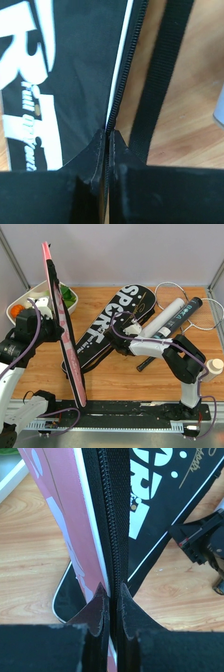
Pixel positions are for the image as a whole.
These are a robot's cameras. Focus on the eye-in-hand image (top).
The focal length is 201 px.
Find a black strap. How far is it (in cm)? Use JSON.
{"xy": [161, 79], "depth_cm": 15.0}
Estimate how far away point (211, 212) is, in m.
0.029
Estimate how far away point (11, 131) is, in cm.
23.8
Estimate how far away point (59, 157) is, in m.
0.206
